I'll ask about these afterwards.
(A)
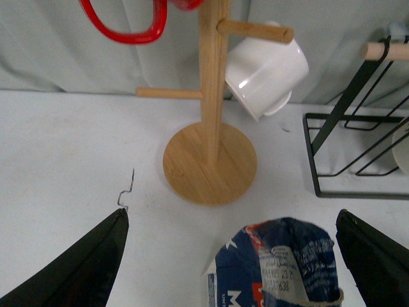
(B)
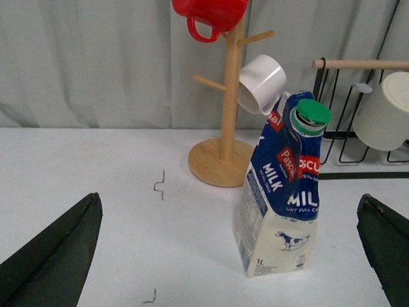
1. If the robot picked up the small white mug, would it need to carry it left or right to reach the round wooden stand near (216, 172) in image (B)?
left
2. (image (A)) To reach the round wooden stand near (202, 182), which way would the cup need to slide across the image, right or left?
left
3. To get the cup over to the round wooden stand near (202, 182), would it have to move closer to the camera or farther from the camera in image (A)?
farther
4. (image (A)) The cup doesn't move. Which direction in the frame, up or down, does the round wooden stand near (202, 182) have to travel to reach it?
up
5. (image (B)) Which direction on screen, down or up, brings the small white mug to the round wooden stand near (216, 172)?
down
